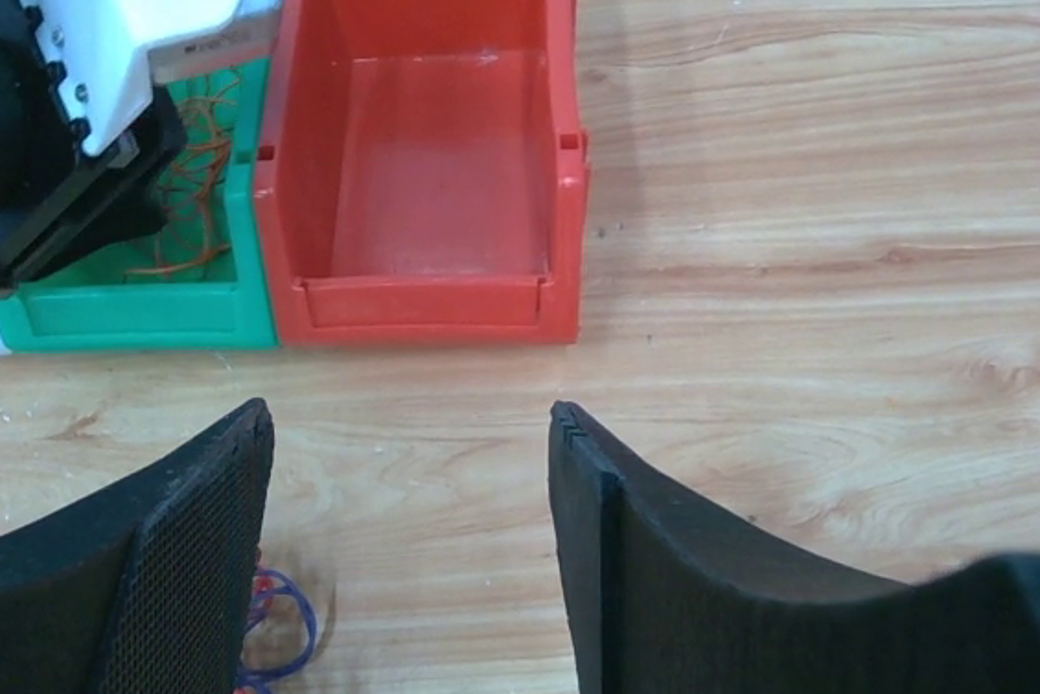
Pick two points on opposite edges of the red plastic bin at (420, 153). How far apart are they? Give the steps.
True span ≈ 11.9 cm
Opposite edges: (264, 125), (580, 125)
Span in pixels = 580 - 264 = 316 px
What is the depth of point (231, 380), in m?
0.350
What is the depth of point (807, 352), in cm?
32.2
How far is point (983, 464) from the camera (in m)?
0.296
